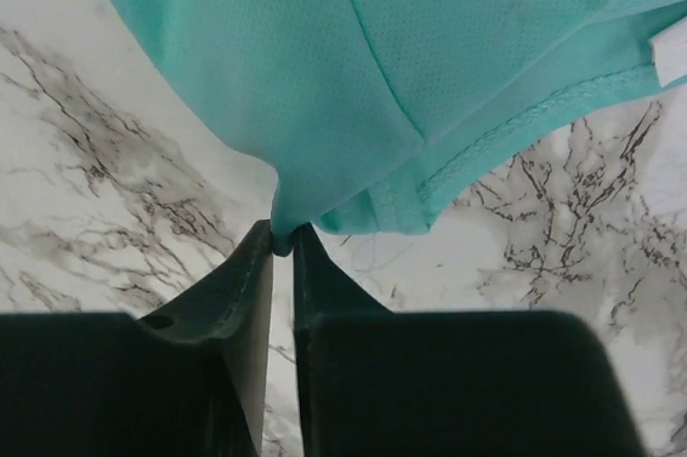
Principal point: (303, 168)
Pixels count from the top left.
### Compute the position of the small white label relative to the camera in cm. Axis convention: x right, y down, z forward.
(9.7, -3.3, 12.4)

